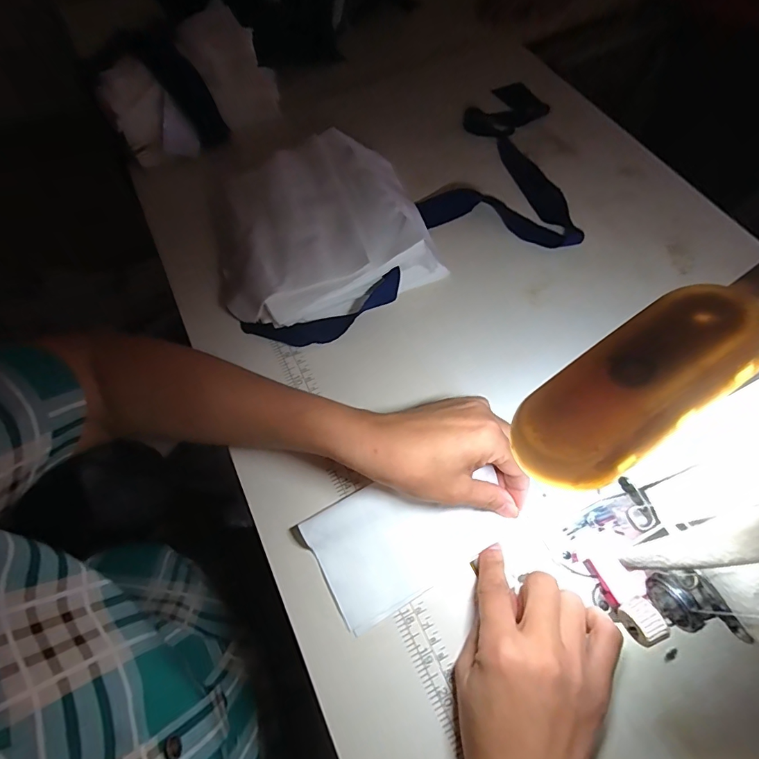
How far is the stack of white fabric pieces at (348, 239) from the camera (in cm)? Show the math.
Edge pixels: (223, 295), (418, 210)
Physical size ≈ 20.5 cm
Size in the image = sqrt((418 - 223)^2 + (295 - 210)^2) = 213 px
Focal length ≈ 430 px
Distance = focal length * physical size / size in the image = 430 * 20.5 / 213 = 41.4 cm
